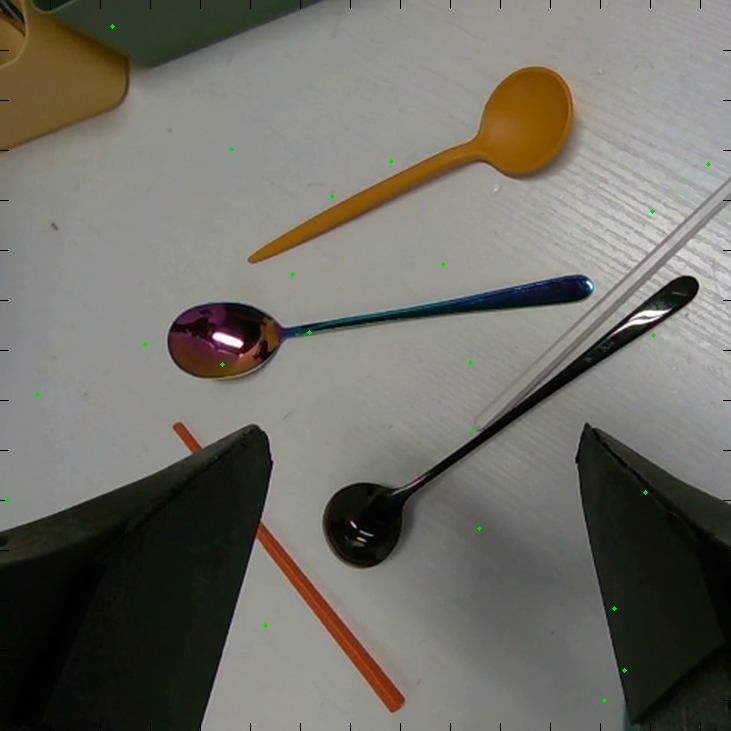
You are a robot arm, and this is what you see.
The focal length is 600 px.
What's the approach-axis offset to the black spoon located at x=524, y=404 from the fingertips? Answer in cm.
Around 7.4 centimetres forward.
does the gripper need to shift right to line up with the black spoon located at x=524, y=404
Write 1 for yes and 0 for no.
1
